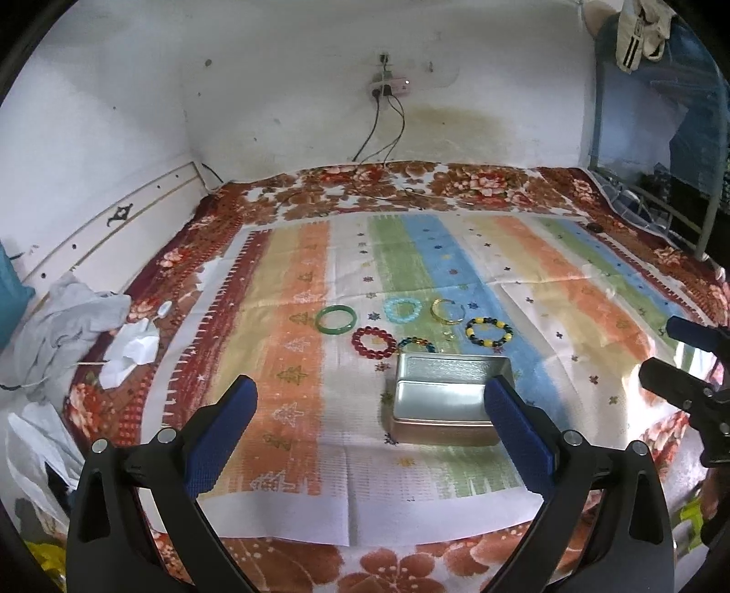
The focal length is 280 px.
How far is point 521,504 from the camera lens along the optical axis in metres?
0.212

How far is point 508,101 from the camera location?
3.222 feet

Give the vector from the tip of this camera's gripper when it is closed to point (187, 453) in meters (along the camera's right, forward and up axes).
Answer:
(-0.052, -0.072, -0.009)

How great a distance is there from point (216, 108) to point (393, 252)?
1.172 metres

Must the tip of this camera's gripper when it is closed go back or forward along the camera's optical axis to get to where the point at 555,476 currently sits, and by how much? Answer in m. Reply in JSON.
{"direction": "back", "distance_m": 0.078}

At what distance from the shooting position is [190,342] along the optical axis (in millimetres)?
446

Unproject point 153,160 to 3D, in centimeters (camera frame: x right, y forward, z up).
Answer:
(-89.9, 78.9, 58.1)

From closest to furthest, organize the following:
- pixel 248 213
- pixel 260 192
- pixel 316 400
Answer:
pixel 316 400 → pixel 248 213 → pixel 260 192

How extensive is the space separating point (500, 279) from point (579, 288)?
221 mm

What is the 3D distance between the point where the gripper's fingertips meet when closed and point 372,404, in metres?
0.250

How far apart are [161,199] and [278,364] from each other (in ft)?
3.176

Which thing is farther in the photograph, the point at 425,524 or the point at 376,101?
the point at 376,101

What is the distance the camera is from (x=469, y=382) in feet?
1.166

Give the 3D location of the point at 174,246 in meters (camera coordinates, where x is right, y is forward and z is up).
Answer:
(-0.677, 0.784, 0.188)

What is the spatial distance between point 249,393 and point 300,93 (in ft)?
4.376

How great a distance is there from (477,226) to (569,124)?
1.063 metres

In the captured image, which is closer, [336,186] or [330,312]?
[330,312]

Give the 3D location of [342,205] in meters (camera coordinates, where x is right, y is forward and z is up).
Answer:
(-0.100, 0.972, 0.344)

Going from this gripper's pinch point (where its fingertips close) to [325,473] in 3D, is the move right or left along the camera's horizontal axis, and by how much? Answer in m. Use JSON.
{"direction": "left", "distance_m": 0.043}

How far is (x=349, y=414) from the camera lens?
0.341 meters

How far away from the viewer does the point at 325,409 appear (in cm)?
34.5

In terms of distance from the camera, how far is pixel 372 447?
30.2cm

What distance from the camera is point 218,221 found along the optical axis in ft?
3.015

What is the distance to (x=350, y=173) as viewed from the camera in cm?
116.7

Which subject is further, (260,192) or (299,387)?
(260,192)

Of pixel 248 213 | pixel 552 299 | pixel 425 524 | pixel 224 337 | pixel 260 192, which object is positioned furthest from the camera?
pixel 260 192

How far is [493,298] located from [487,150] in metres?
1.016
